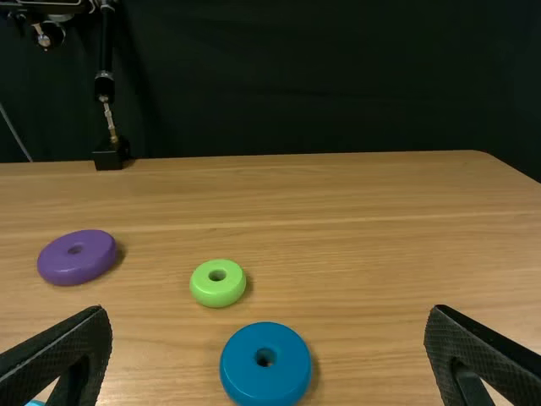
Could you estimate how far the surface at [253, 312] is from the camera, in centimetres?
~29.9 cm.
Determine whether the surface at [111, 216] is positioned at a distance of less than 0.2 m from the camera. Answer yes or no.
No.
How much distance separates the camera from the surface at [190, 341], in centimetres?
~27.4 cm.
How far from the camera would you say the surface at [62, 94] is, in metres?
~0.635 m.
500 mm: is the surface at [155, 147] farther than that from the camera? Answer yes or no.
Yes.
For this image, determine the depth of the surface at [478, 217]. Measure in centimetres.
~42.9 cm.
